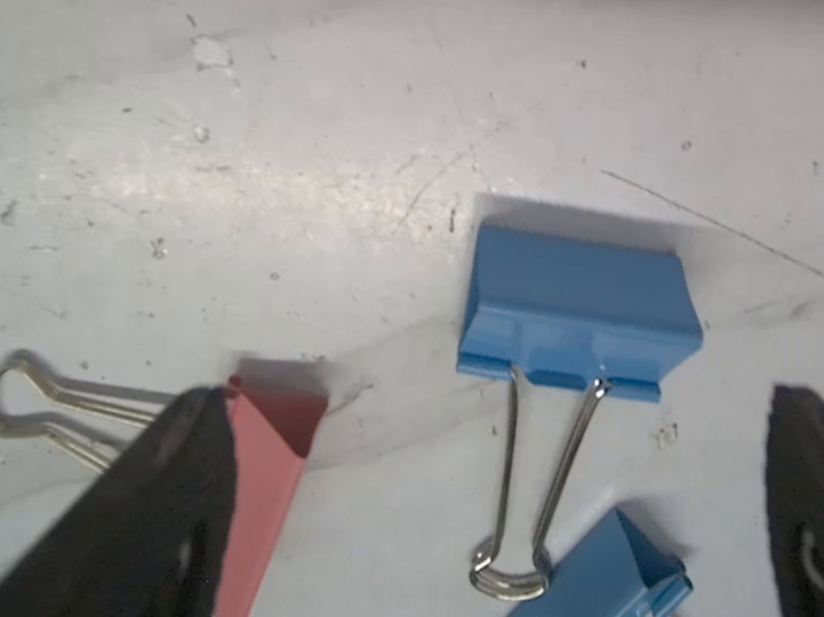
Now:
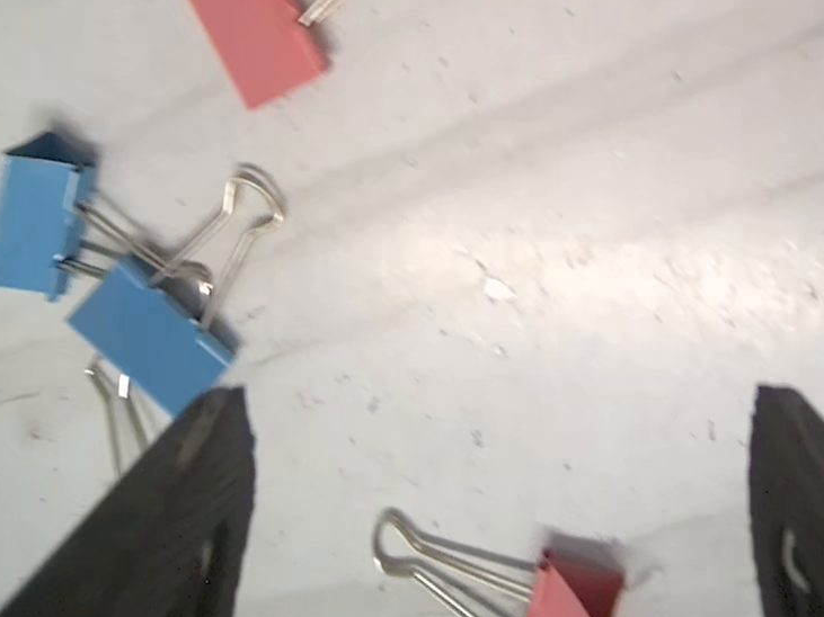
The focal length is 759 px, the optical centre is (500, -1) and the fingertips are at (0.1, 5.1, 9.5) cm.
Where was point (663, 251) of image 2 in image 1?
[426, 8]
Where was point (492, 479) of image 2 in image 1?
[170, 298]
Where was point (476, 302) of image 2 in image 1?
[178, 69]
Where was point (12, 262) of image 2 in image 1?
out of view
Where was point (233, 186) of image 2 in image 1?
out of view
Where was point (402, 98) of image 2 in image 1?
out of view
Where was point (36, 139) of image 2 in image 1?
out of view
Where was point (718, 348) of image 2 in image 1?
[474, 124]
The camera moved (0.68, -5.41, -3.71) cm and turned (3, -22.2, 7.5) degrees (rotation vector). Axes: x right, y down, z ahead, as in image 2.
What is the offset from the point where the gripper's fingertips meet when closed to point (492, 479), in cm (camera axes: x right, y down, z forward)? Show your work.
Match in image 1: (170, 298)
Lens distortion: small, but non-square pixels can throw off triangulation
Depth ≈ 23.0 cm
Right of the camera ≈ -0.3 cm
Down from the camera ≈ 13.6 cm
From the fingertips = (right, down, depth) - fingertips = (-0.3, 13.6, 23.0) - (0.1, 5.1, 9.5) = (-0.4, 8.5, 13.5) cm
Between the fingers? no
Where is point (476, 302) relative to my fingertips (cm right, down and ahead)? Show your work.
Match in image 1: (178, 69)
Lens distortion: small, but non-square pixels can throw off triangulation
Depth ≈ 22.3 cm
Right of the camera ≈ -0.7 cm
Down from the camera ≈ 8.3 cm
From the fingertips = (right, down, depth) - fingertips = (-0.7, 8.3, 22.3) - (0.1, 5.1, 9.5) = (-0.8, 3.2, 12.8) cm
Between the fingers? no
